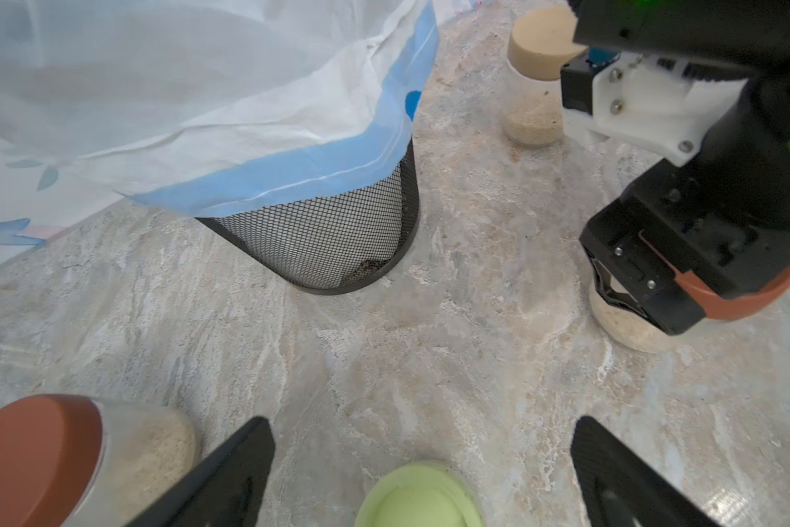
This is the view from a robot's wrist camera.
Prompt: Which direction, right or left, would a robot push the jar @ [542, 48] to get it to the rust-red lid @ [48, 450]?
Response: Left

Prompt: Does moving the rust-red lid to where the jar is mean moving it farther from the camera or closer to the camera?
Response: Farther

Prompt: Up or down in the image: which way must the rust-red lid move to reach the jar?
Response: Up

